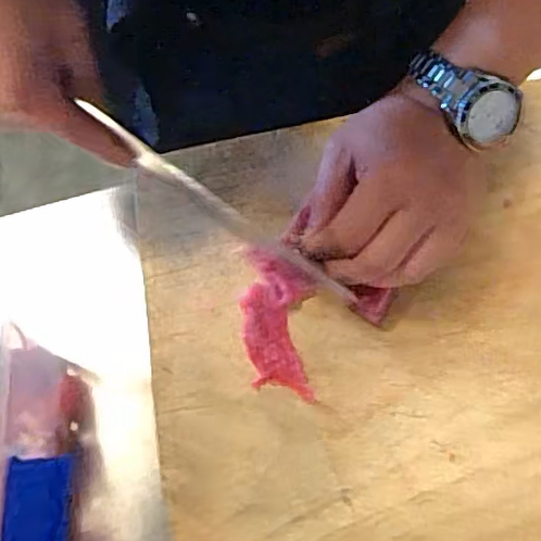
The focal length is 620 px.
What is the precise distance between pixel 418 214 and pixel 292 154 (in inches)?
4.72

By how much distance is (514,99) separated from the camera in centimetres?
32.8

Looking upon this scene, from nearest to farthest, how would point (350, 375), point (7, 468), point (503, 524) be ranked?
1. point (7, 468)
2. point (503, 524)
3. point (350, 375)

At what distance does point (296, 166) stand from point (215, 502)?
195 millimetres

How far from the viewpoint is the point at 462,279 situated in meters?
0.377

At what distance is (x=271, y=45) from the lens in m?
0.414

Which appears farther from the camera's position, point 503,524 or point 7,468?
point 503,524

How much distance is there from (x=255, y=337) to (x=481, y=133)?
17.6 cm

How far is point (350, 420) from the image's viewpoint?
1.176 ft

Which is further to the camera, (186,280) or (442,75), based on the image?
(186,280)

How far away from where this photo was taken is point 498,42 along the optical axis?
1.036ft

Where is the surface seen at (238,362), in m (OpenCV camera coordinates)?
(-0.016, 0.048, 0.371)

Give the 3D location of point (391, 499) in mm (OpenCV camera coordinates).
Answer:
(64, 114, 343)

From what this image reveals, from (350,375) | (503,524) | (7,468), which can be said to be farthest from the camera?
(350,375)

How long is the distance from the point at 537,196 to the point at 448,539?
20.4 centimetres

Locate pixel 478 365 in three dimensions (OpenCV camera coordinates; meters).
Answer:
(0.120, 0.052, 0.362)

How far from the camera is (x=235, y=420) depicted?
36.1cm

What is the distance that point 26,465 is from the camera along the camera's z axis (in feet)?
0.979

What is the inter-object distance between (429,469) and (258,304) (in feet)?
0.421

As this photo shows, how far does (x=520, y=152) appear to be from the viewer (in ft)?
1.288

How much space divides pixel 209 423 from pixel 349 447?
0.250 ft

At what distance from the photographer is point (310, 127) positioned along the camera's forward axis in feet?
1.351

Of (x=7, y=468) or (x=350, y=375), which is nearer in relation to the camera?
(x=7, y=468)
